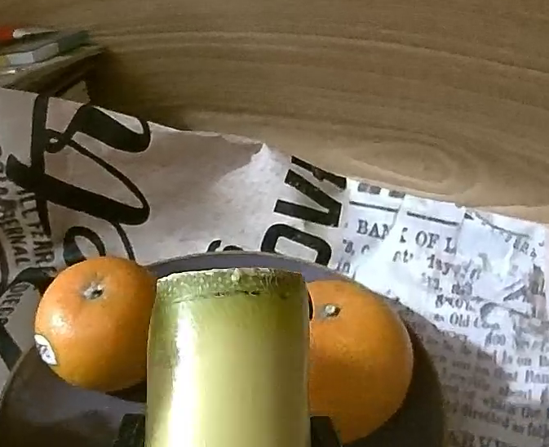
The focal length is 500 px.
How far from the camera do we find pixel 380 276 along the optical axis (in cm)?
29.5

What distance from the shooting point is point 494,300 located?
275 mm

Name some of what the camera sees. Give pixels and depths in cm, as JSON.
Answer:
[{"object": "wooden back wall", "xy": [398, 55], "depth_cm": 25.9}, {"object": "oranges", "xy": [94, 329], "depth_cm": 19.5}]

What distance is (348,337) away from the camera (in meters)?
0.175

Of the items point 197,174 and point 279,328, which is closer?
point 279,328

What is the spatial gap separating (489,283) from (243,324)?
0.229 metres

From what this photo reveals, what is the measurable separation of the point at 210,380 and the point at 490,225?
0.234m

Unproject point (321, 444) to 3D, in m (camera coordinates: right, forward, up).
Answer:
(0.011, 0.099, -0.046)

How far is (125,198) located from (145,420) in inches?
7.81

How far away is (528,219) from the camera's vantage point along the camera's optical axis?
10.87 inches

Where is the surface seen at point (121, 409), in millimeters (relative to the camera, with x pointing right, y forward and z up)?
(-69, 210, -84)

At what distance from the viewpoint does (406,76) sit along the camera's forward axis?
264mm

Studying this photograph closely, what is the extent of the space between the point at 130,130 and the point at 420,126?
0.160 m

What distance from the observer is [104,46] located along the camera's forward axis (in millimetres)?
325

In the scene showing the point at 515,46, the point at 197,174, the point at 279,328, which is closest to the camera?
the point at 279,328

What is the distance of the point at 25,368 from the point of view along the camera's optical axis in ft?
0.698

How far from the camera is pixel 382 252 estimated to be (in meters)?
0.304

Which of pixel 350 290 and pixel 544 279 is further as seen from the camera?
pixel 544 279
